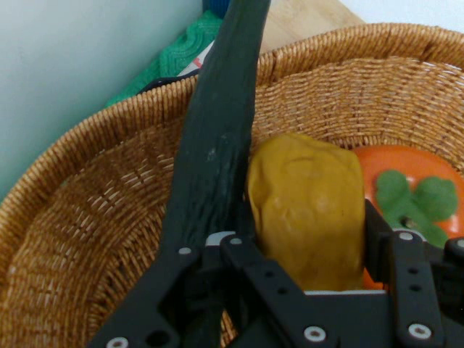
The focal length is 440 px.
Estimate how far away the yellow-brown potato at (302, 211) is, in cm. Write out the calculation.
Actual span ≈ 4.2 cm
Endpoints: (252, 211), (364, 211)
Apparent span = 364 - 252 = 112 px
Distance = focal length · actual span / apparent span = 440 · 4.2 / 112 = 16.5 cm
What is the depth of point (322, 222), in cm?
16.1
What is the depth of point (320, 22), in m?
0.33
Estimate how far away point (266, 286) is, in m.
0.11
